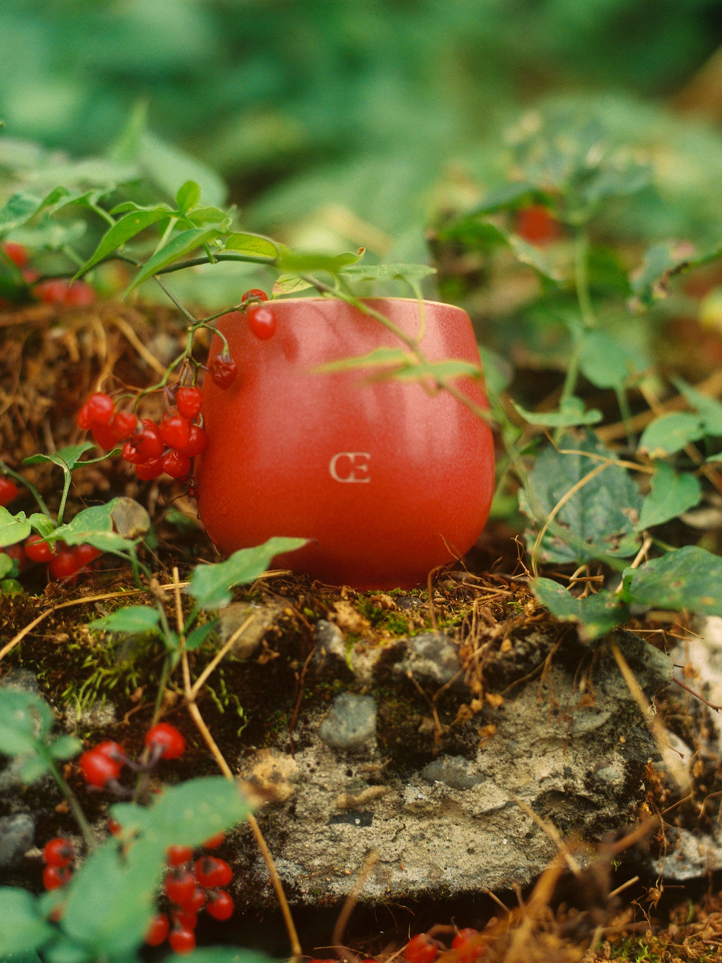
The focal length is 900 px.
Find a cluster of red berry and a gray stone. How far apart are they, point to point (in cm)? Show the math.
Cluster of red berry: at (149, 433), depth ≈ 27.4 cm
Gray stone: at (431, 659), depth ≈ 26.2 cm
Offset in the image plane ≈ 10.8 cm
Depth offset = 27.4 − 26.2 = 1.2 cm
Straight-line distance = √(offset in the image plane² + depth offset²) = √(10.8² + 1.2²) = 10.9 cm
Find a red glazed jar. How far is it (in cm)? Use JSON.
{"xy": [344, 445], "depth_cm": 26.2}
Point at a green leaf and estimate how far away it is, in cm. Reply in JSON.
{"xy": [585, 507], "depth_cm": 32.4}
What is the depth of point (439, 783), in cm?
26.6
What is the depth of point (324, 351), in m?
0.264
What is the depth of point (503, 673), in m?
0.266
